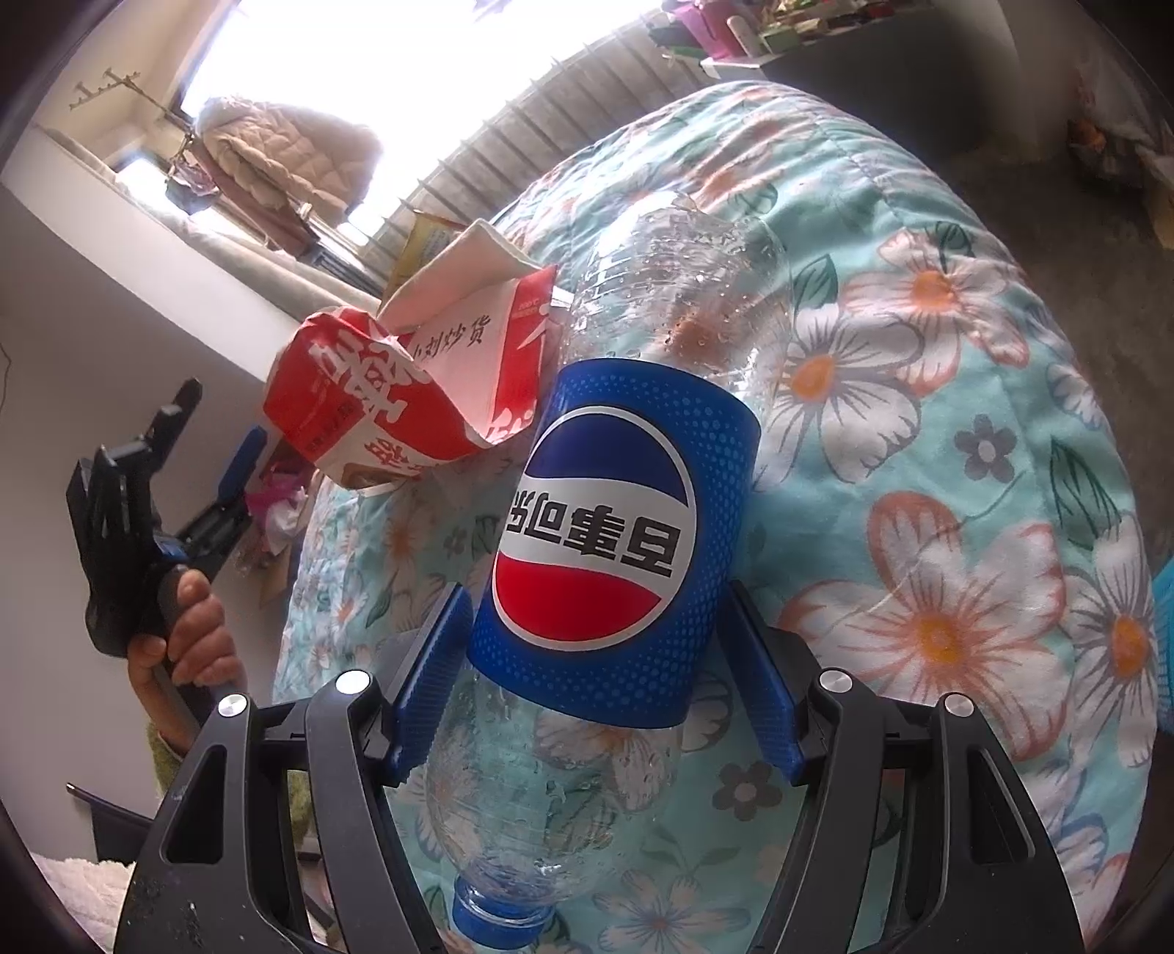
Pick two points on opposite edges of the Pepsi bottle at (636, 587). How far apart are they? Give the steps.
Real size ≈ 5.4 cm
Edge pixels: (499, 544), (715, 612)
Size in the image = √((715 − 499)² + (612 − 544)²) = 226 px
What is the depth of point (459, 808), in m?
0.145
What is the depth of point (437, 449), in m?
0.201
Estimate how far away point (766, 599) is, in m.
0.112
